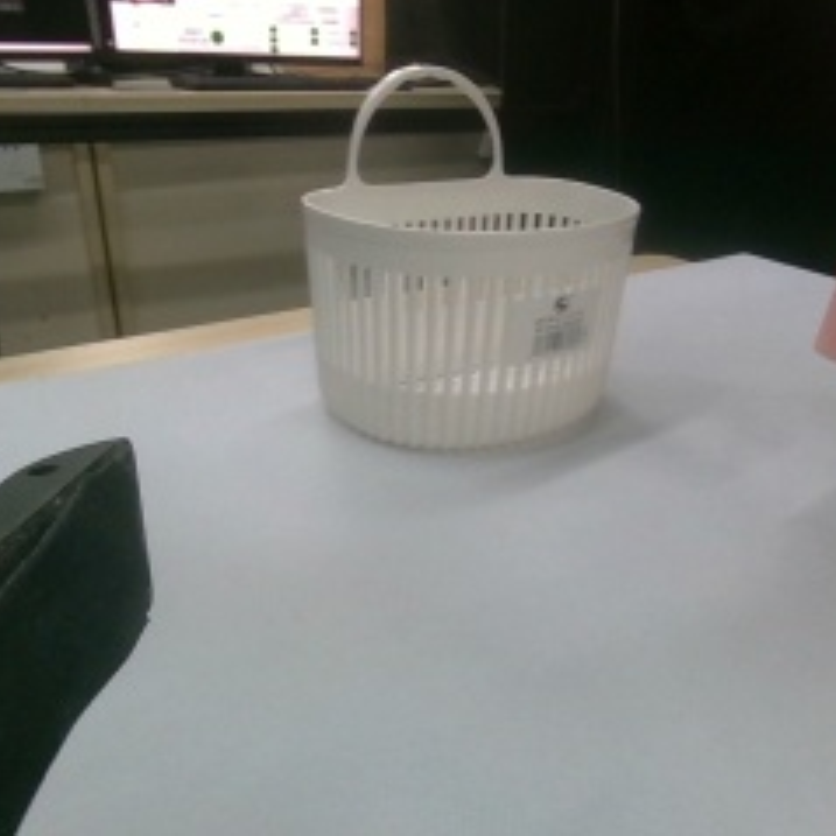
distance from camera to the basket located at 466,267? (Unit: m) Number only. 0.296
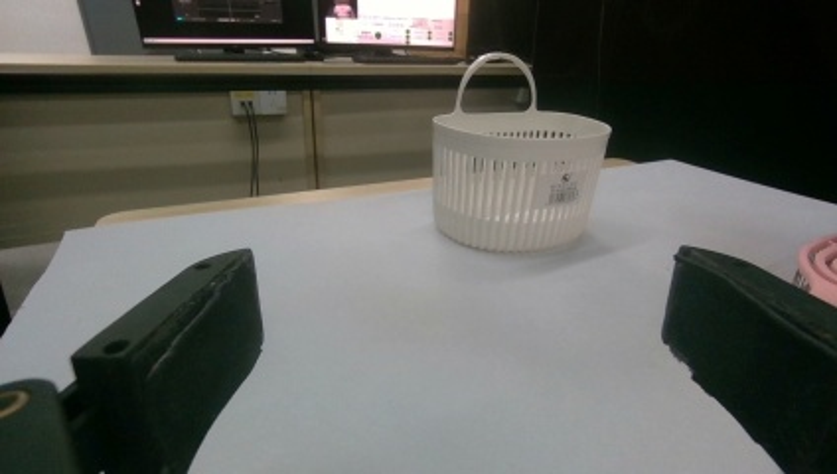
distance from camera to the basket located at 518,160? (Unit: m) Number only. 0.326
